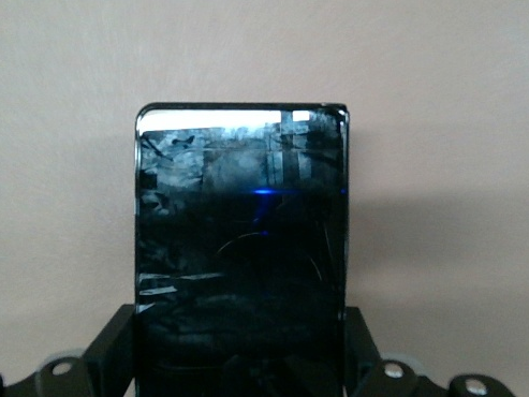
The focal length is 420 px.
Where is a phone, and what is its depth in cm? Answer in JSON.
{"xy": [240, 184], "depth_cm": 14.1}
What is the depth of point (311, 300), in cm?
14.3
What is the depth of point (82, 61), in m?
0.19
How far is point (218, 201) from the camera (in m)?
0.14
